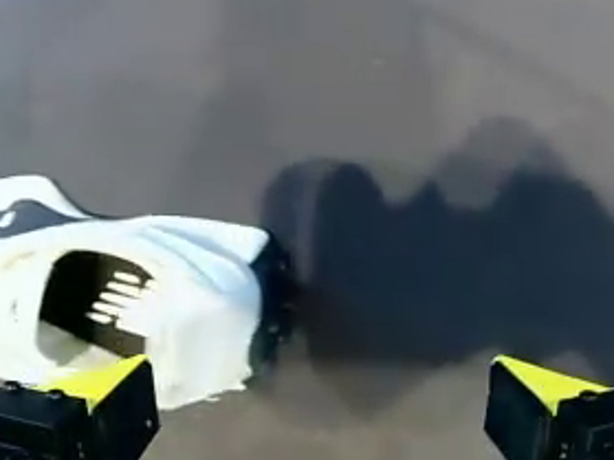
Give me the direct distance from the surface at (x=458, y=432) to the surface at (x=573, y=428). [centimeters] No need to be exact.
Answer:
19 centimeters
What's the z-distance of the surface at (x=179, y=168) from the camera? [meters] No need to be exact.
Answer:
0.26 meters
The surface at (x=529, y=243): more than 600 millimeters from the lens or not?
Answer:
No
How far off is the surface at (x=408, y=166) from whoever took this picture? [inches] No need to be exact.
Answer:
10 inches
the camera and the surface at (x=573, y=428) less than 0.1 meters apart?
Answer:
Yes
